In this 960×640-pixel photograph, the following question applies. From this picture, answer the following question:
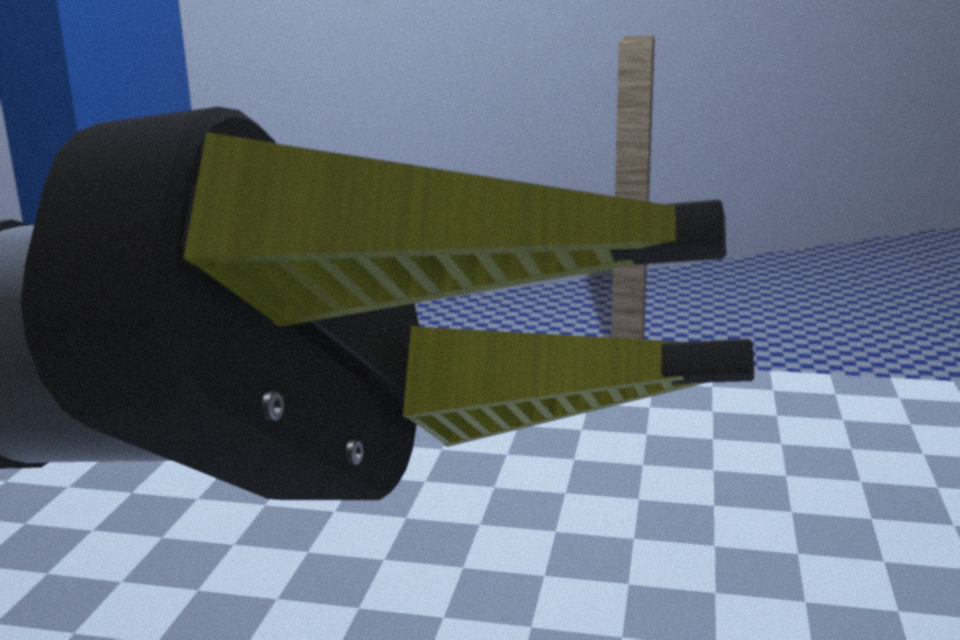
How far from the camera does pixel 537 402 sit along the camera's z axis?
214mm

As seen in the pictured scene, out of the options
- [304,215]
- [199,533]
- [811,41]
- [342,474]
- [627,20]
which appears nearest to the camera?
[304,215]

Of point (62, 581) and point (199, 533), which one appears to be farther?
point (199, 533)

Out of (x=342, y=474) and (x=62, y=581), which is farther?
(x=62, y=581)

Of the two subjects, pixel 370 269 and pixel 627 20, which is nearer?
pixel 370 269

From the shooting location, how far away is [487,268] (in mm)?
153

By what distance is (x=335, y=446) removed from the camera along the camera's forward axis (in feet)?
0.66

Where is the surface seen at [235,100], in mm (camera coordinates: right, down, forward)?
(-664, -596, 2757)

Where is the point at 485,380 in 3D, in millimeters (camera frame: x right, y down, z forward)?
(1, 13, 215)

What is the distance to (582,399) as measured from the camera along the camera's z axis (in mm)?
221

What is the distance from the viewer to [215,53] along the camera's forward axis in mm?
2701

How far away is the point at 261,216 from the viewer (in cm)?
14.7

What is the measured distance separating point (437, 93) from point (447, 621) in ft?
8.89

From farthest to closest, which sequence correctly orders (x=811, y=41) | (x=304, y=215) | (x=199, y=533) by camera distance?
(x=811, y=41) → (x=199, y=533) → (x=304, y=215)

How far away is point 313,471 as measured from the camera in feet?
0.64

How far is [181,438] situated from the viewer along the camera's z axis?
174 mm

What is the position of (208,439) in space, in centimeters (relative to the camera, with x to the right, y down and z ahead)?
(-4.6, 2.0, 17.3)

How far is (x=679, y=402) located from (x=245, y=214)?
401 mm

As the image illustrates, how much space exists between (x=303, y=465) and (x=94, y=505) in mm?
282

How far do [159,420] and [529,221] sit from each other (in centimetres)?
6.8

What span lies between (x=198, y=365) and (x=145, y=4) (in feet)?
5.62

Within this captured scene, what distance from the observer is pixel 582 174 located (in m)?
3.20

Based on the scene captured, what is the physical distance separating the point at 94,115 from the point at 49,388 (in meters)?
1.54
